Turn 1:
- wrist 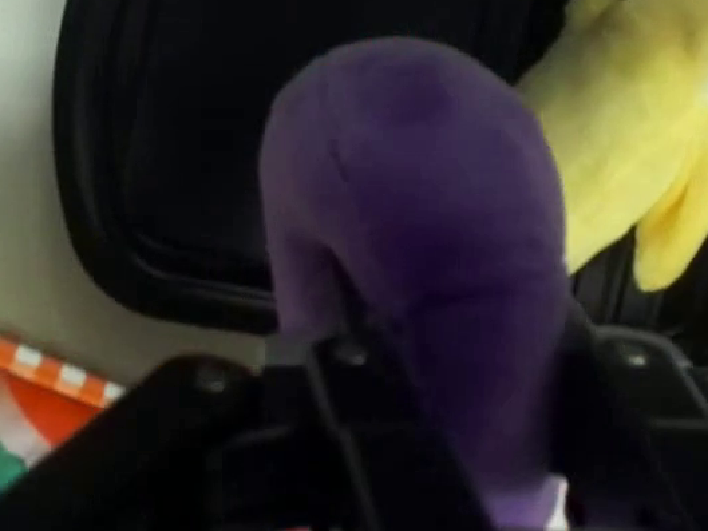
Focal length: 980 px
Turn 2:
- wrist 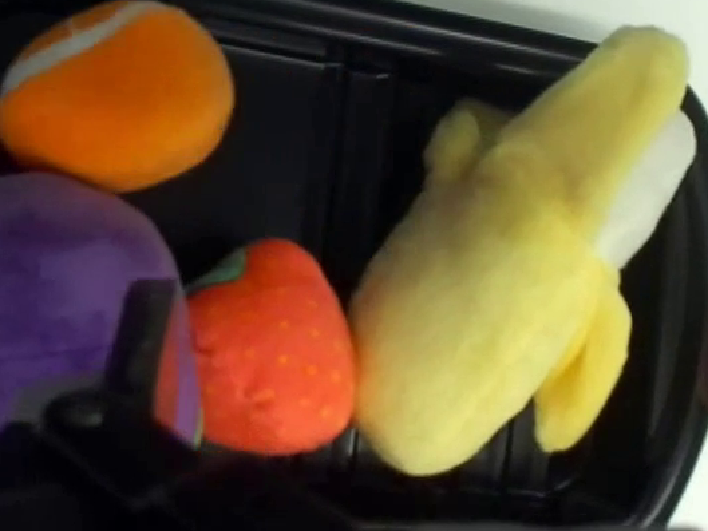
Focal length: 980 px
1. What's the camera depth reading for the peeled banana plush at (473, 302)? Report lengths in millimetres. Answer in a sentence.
In this image, the depth of the peeled banana plush at (473, 302) is roughly 244 mm.
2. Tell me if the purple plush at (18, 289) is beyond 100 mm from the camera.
yes
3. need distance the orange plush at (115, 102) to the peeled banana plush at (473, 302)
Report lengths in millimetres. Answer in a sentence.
As the crow flies, the orange plush at (115, 102) to the peeled banana plush at (473, 302) is 98 mm.
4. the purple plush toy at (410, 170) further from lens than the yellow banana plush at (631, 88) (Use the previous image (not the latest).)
no
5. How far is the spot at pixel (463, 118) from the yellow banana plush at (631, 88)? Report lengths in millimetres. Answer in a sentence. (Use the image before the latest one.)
Between the spot at pixel (463, 118) and the yellow banana plush at (631, 88), the distance is 135 mm.
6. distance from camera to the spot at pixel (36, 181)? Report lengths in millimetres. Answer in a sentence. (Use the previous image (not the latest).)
The camera's distance to the spot at pixel (36, 181) comes out to 302 mm.
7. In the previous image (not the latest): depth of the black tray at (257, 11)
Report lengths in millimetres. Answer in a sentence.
The distance between the lens and the black tray at (257, 11) is 308 mm.
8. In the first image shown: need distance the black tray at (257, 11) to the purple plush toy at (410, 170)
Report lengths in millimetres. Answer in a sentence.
The segment joining the black tray at (257, 11) and the purple plush toy at (410, 170) has a length of 174 mm.
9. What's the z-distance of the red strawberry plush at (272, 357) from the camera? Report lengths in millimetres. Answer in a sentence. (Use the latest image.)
In camera coordinates, the red strawberry plush at (272, 357) has a depth of 232 mm.
